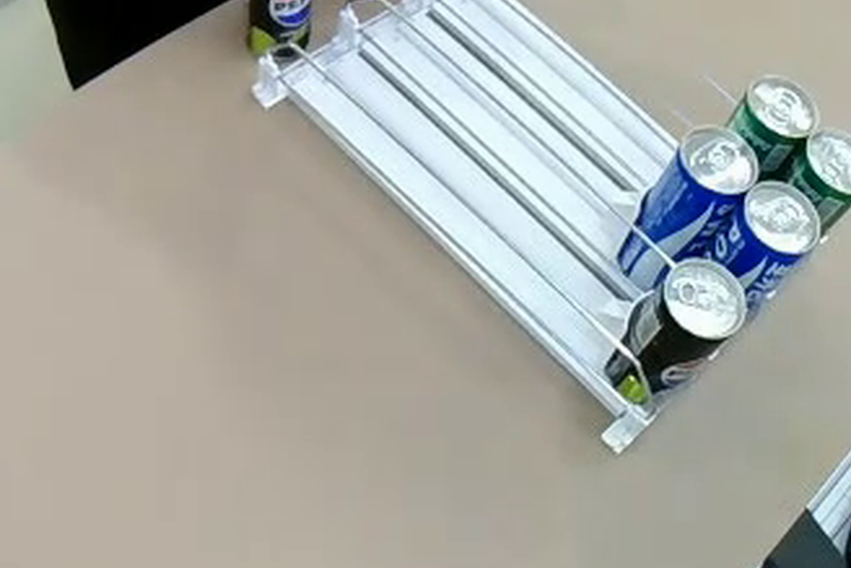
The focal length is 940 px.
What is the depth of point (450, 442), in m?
0.60
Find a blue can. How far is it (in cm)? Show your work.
Pixel: (712, 169)
Edge pixels: (654, 187), (717, 229)
Apparent size = sqrt((717 - 654)^2 + (229 - 187)^2) = 76 px
Real size: about 4.8 cm
Distance = focal length * real size / apparent size = 940 * 4.8 / 76 = 59.4 cm
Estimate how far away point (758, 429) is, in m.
0.66
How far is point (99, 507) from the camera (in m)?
0.52
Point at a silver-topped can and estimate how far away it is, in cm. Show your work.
Pixel: (774, 118)
Edge pixels: (741, 101), (800, 144)
Apparent size = sqrt((800 - 741)^2 + (144 - 101)^2) = 73 px
Real size: about 4.7 cm
Distance = focal length * real size / apparent size = 940 * 4.7 / 73 = 60.5 cm
